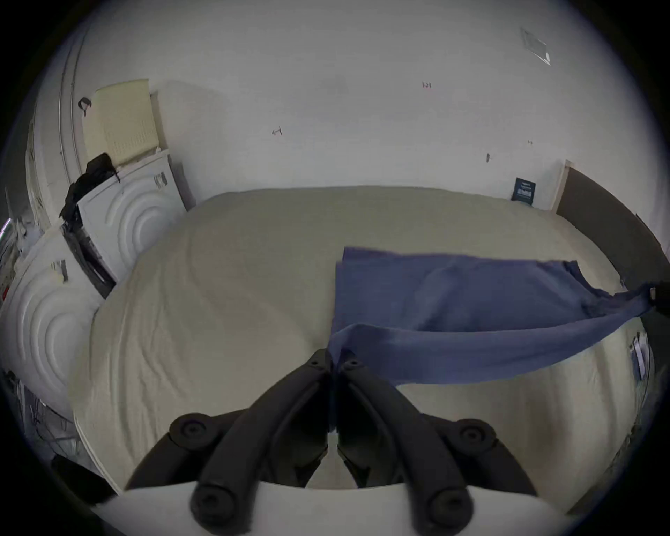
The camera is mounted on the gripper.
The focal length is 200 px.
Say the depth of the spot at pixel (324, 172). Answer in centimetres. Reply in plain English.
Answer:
Relative to the camera, the spot at pixel (324, 172) sits at a depth of 81.7cm.
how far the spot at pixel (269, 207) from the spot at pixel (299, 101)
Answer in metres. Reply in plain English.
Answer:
A string stretched from the spot at pixel (269, 207) to the spot at pixel (299, 101) would measure 0.477m.
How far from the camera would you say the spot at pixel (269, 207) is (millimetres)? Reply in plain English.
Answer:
Looking through the camera, the spot at pixel (269, 207) is about 657mm away.
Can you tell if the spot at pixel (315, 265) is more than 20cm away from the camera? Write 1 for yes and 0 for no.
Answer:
1
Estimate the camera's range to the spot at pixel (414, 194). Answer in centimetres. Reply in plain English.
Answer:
The distance from the camera to the spot at pixel (414, 194) is 68.8cm.
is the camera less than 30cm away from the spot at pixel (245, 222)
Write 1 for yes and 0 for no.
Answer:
0
